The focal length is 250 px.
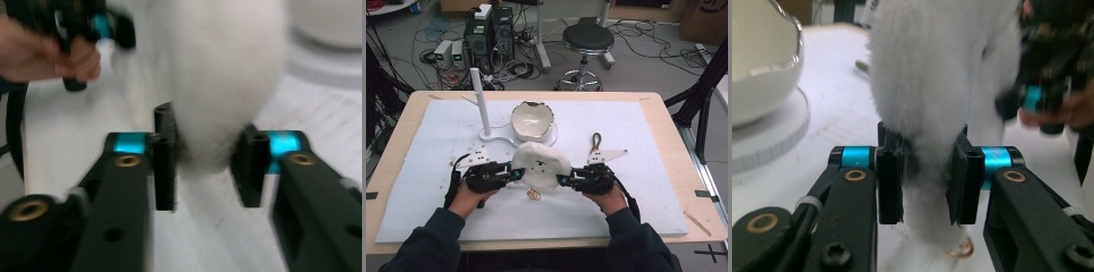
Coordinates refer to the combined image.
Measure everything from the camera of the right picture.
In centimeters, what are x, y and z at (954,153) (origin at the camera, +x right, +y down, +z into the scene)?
(1.5, 0.7, 9.4)

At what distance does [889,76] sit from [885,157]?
0.03 m

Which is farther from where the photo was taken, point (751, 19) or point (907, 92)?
point (751, 19)

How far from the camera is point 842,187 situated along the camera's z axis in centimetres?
6.7

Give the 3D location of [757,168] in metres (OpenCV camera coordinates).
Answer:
(-0.119, 0.025, 0.180)

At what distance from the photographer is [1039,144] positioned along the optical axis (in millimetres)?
348

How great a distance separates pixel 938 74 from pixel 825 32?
0.51 meters

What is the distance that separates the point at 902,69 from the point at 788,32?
165 millimetres

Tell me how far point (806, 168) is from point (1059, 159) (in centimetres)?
30.8

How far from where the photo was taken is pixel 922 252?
0.16m

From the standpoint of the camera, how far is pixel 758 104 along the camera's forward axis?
0.17 meters

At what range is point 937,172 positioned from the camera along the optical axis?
9.8 centimetres

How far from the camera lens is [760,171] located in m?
0.18

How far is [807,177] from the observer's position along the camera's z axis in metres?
0.19

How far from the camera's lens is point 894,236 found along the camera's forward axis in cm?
16.8

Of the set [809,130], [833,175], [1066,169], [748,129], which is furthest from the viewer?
[1066,169]

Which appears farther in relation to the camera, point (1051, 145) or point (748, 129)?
point (1051, 145)

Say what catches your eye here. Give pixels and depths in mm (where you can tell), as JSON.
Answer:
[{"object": "ring", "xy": [963, 249]}, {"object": "fur", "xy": [936, 85], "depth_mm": 89}]
